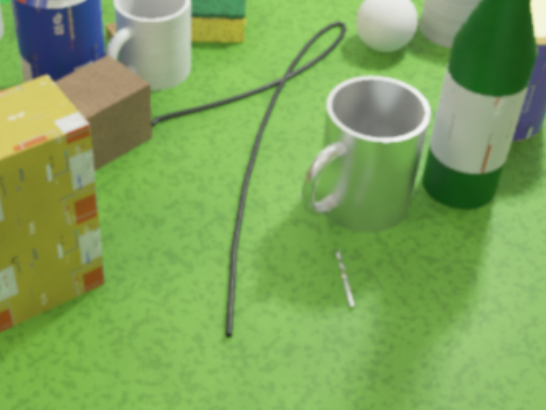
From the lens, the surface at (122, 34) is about 32.2 inches away.
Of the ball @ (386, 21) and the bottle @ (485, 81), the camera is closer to the bottle.
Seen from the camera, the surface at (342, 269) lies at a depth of 28.7 inches.
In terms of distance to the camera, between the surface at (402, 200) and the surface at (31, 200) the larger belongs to the surface at (402, 200).
